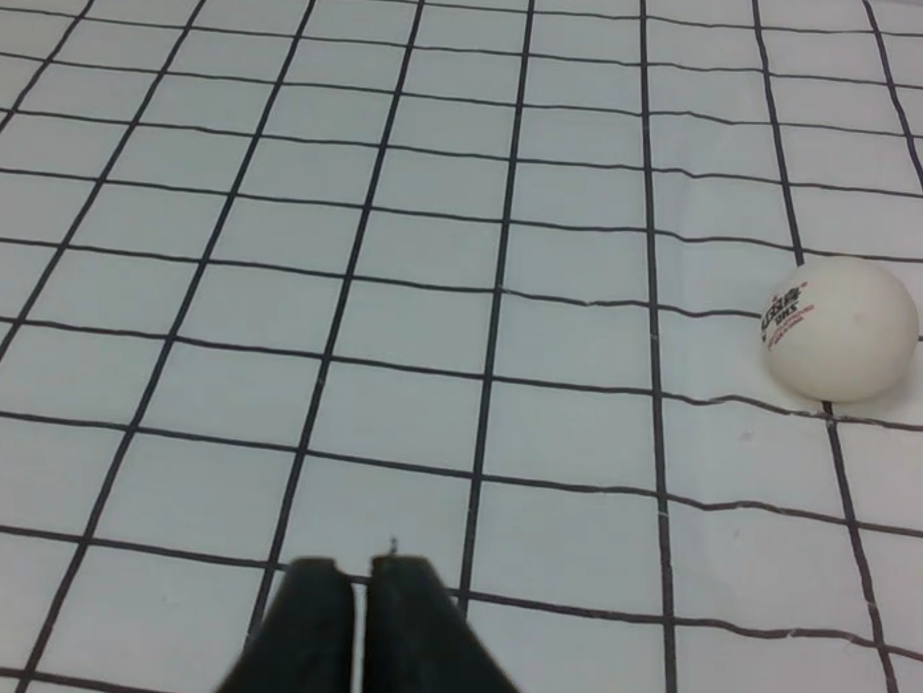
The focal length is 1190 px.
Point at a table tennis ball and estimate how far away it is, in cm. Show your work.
Position in the image: (841, 323)
Endpoints: (840, 258), (840, 400)
Span in pixels = 400 − 258 = 142 px
Physical span ≈ 3.9 cm
Distance = focal length × physical span ÷ span in pixels = 1190 × 3.9 ÷ 142 = 32.7 cm
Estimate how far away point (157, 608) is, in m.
0.283
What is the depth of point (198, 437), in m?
0.325
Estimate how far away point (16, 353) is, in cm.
34.9
